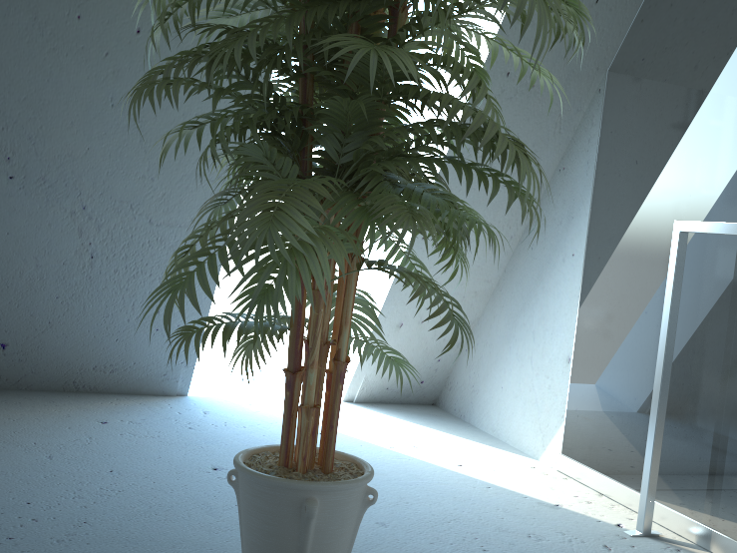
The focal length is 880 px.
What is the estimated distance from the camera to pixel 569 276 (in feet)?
10.0

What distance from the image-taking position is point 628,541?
2.34 m

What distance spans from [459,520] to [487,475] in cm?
51

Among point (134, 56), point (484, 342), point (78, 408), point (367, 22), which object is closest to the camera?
point (367, 22)

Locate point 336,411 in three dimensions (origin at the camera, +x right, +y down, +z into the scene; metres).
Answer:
(-0.06, 0.27, 1.77)

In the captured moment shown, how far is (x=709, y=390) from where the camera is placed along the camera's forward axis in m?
2.38

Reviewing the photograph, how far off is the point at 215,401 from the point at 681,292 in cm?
187

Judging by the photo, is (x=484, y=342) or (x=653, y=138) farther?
(x=484, y=342)

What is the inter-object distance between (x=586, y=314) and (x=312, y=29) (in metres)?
1.61

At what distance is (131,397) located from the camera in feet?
11.3

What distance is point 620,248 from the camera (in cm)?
280

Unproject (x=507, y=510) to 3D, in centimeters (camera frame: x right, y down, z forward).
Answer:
(39, 66, 250)

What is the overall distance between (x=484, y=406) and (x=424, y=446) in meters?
0.47

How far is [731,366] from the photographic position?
2318 millimetres

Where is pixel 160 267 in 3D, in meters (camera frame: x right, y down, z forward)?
(-0.73, -0.03, 3.11)

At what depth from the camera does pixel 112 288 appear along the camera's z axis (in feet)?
10.3

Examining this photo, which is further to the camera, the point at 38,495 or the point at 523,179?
the point at 38,495

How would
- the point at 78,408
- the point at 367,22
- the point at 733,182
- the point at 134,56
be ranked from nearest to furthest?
the point at 367,22 → the point at 733,182 → the point at 134,56 → the point at 78,408

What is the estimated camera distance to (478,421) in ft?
11.7

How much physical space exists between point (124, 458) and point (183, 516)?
0.51m

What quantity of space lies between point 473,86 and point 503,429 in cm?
207

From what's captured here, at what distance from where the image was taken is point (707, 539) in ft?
7.67

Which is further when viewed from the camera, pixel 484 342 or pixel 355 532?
pixel 484 342
